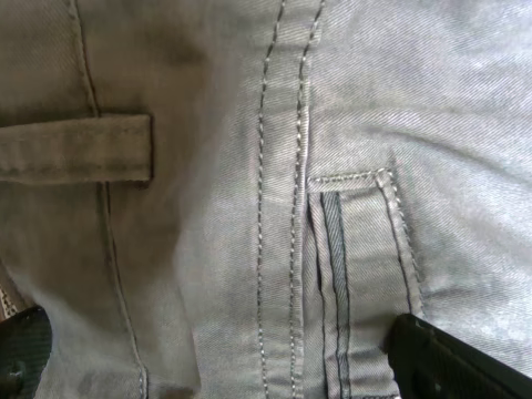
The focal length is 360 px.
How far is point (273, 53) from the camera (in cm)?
7.6
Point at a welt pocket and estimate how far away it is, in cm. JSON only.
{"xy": [92, 149], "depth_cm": 8.1}
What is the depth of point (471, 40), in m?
0.078
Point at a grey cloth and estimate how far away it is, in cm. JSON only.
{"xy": [354, 200], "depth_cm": 8.4}
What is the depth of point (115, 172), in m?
0.082
